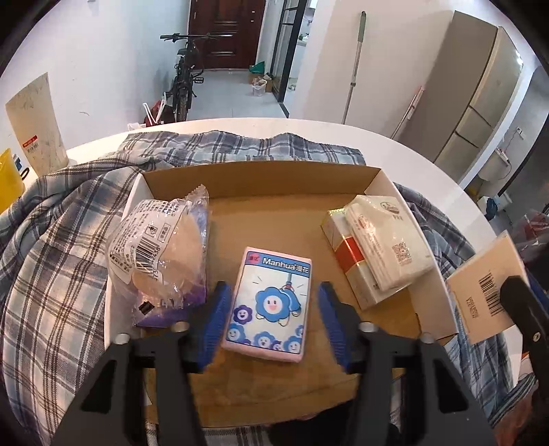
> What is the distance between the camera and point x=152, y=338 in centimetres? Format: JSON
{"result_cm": 6.7}
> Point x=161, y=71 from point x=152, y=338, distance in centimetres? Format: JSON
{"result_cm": 258.8}
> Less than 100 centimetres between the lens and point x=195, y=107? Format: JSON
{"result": false}
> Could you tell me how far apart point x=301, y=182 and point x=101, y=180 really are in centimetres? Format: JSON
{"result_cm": 21.4}
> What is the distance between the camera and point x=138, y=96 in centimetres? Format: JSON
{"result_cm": 115.3}
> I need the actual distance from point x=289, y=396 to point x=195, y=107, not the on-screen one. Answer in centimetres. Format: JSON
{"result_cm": 239.5}
